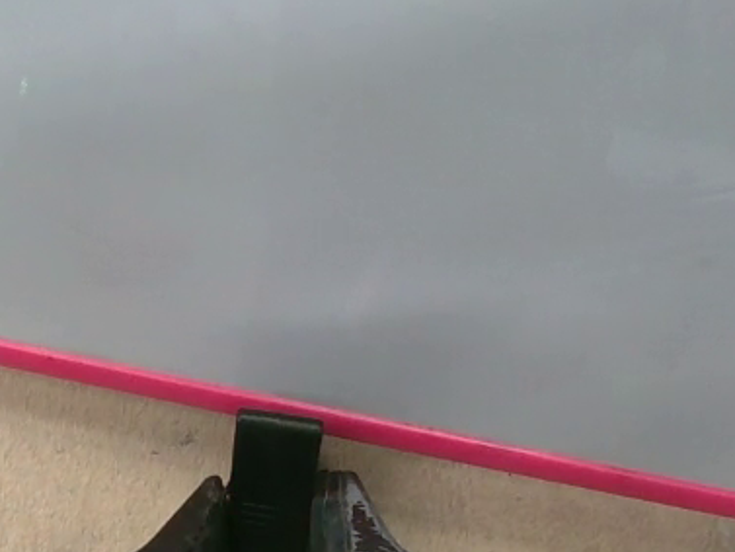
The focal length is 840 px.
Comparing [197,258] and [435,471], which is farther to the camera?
[435,471]

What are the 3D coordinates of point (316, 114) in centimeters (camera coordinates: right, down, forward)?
(-0.6, -1.8, 9.4)

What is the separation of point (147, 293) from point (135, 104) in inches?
1.15

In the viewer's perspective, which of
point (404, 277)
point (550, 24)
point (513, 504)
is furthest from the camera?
point (513, 504)

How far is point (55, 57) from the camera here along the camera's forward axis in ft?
0.31

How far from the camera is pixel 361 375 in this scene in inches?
4.67

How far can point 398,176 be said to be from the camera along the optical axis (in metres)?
0.10

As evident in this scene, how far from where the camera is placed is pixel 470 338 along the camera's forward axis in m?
0.11

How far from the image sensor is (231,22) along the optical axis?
3.46 inches

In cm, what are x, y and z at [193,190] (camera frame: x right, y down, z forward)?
(-2.1, -1.0, 10.2)

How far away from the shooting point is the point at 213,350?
0.393 feet

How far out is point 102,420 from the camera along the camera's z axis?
15.6 cm

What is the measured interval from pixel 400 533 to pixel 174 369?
0.06 meters

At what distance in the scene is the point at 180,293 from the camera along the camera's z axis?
0.11m

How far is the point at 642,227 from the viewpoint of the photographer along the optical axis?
97mm

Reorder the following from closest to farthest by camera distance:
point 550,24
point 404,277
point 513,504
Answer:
point 550,24, point 404,277, point 513,504

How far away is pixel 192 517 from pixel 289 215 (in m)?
0.05

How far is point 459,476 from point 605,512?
2.8 cm

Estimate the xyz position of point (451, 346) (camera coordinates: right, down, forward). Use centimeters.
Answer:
(1.1, 1.0, 11.2)

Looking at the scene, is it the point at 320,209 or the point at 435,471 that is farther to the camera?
the point at 435,471

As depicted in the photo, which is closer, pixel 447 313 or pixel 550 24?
pixel 550 24

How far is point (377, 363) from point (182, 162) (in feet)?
0.13
